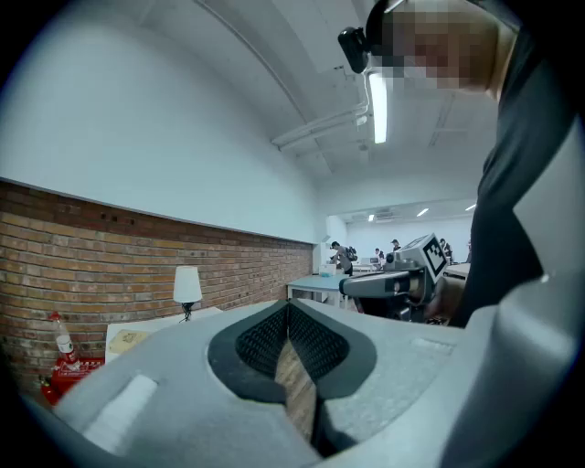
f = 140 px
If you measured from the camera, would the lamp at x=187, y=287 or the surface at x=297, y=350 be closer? Going with the surface at x=297, y=350.
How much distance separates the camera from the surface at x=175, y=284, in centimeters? It's roughly 58 cm from the lens.
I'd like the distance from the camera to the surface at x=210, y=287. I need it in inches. That's 40 in.
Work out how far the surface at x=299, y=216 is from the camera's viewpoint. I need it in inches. Estimated at 93 in.
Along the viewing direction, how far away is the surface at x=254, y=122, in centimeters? About 147 cm from the camera.
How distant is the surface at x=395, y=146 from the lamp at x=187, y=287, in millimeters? About 3944 mm, straight-line.
